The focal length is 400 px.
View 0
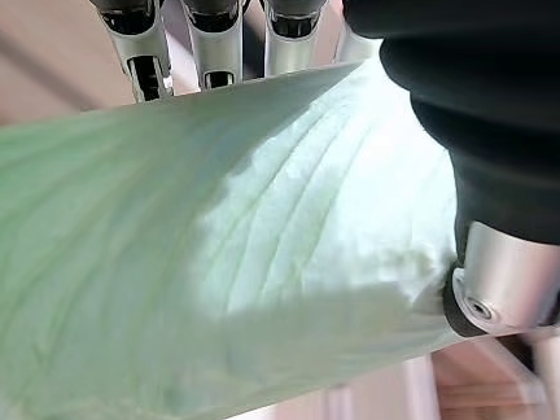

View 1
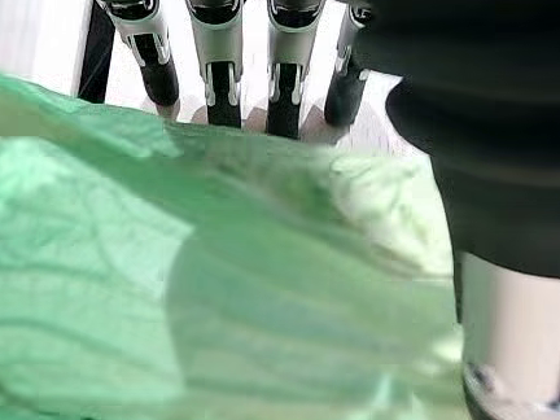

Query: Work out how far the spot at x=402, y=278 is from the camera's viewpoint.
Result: 124 mm
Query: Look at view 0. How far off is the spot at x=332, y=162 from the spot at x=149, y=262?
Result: 59 mm
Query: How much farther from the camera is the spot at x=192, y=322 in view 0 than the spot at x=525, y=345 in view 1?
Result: 28 mm
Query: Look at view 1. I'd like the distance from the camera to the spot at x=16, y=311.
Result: 107 mm
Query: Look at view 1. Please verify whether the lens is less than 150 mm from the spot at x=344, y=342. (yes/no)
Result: Yes
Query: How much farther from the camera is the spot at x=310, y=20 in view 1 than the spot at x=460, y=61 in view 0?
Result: 61 mm
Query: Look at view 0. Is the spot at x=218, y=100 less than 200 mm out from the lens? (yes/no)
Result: Yes
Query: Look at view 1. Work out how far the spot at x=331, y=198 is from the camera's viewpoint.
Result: 126 mm
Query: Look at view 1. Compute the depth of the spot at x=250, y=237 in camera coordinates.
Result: 120 mm
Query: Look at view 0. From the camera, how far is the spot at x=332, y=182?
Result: 118 mm
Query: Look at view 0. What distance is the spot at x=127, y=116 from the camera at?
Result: 115 mm
